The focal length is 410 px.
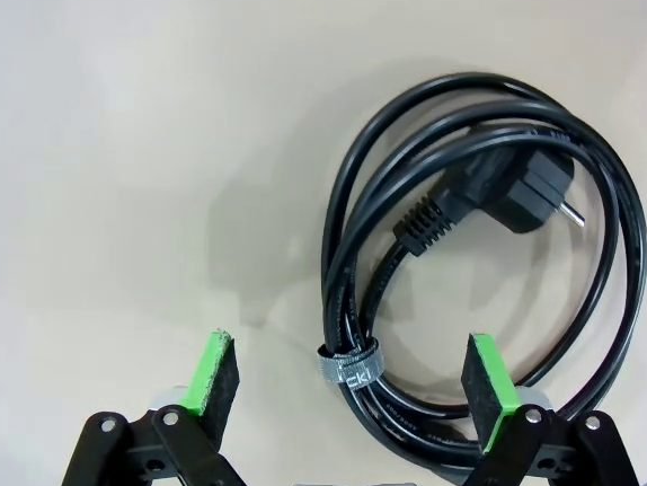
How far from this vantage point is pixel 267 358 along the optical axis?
6.61 inches

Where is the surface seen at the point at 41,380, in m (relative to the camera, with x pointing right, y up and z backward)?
(-0.150, -0.073, -0.170)

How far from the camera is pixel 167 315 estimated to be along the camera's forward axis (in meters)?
0.162

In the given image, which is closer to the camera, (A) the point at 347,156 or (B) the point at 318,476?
(A) the point at 347,156

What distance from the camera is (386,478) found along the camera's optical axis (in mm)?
186

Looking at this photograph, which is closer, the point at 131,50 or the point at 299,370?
the point at 131,50

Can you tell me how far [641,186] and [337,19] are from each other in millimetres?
163

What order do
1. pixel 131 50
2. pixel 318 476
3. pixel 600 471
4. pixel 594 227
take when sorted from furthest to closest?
pixel 318 476 > pixel 594 227 > pixel 131 50 > pixel 600 471

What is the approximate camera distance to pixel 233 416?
175 mm

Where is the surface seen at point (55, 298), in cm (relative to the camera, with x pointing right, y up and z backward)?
(-12.5, -2.6, -16.0)

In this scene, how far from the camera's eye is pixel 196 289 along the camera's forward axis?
160mm

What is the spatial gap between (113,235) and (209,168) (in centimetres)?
5.1

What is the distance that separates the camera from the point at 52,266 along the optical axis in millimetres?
156

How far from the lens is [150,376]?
0.554ft

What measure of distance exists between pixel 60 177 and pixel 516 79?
0.195 metres

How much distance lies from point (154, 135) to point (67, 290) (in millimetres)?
82

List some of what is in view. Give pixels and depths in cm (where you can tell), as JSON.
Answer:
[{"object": "black cable coil", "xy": [479, 248]}, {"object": "grey strap", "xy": [349, 367], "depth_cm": 14.5}, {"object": "chunky power plug", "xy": [513, 191], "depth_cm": 12.6}]

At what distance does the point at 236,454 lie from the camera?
0.180 meters
